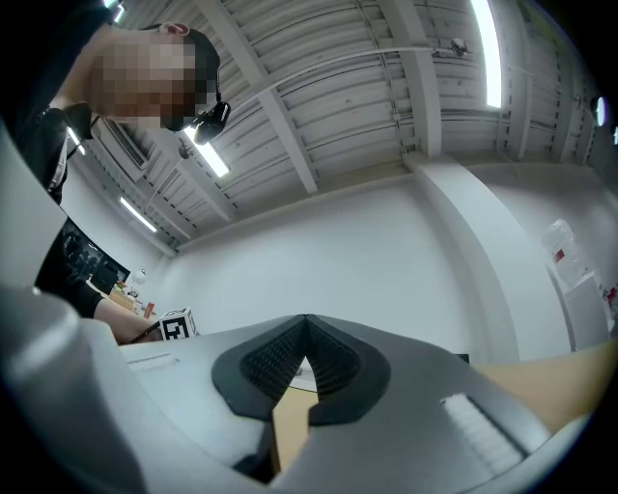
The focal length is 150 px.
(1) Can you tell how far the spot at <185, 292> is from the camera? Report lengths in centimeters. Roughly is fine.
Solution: The camera is 218 cm from the spot at <185, 292>.
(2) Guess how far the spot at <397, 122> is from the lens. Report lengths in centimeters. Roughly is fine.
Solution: Looks like 128 cm.
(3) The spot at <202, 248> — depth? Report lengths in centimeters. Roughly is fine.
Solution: Its depth is about 280 cm.
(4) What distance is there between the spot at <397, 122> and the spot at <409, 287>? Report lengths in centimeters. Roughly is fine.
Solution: 185 cm
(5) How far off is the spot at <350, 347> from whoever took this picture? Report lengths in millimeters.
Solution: Around 62 mm.
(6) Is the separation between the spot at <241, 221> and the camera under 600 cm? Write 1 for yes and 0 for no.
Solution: 1
